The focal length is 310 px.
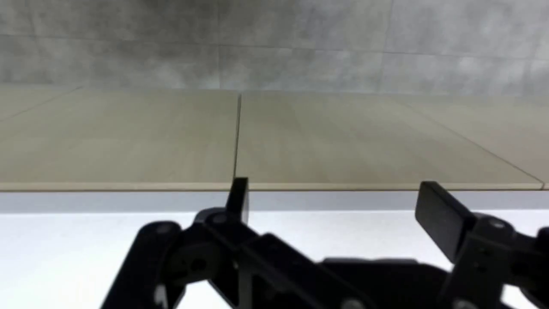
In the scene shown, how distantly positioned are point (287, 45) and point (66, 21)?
2.409 ft

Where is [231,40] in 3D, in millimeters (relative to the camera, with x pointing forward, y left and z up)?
(1105, 155, 404)

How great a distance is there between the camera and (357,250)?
414mm

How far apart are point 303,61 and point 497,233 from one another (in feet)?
3.674

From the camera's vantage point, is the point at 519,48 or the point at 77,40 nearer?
the point at 77,40

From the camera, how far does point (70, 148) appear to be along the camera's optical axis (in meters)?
0.532

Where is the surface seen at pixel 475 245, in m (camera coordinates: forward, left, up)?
(0.095, -0.060, -0.027)

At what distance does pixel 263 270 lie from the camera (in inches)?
3.33

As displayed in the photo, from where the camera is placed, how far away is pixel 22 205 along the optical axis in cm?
36.4

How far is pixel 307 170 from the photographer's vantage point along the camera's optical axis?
495 mm

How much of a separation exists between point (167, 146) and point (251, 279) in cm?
50.6

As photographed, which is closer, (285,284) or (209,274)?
(285,284)

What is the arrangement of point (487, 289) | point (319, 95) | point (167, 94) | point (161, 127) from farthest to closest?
point (319, 95), point (167, 94), point (161, 127), point (487, 289)

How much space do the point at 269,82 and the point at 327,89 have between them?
0.743ft

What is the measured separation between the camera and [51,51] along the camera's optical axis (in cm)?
106.5

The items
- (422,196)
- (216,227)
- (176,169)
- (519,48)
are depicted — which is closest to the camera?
(216,227)

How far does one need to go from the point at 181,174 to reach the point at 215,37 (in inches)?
30.61

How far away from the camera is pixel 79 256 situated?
1.216 ft

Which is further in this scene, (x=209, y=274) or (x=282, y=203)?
(x=282, y=203)

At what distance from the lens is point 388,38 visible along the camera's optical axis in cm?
116.8

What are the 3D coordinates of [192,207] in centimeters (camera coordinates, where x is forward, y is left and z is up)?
(37.5, 9.9, -6.1)

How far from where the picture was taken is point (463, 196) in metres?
0.453

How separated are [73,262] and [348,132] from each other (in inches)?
21.18
